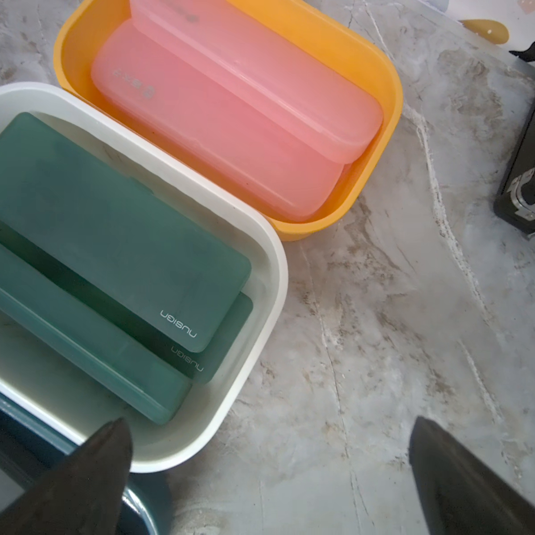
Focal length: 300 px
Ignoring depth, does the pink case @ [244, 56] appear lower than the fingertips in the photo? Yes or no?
No.
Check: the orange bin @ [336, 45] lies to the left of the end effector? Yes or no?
No.
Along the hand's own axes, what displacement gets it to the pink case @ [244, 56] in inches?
left by 0.9, up by 4.6, forward by 7.9
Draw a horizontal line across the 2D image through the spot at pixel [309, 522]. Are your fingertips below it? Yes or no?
No.
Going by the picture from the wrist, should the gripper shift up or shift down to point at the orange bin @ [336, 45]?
up
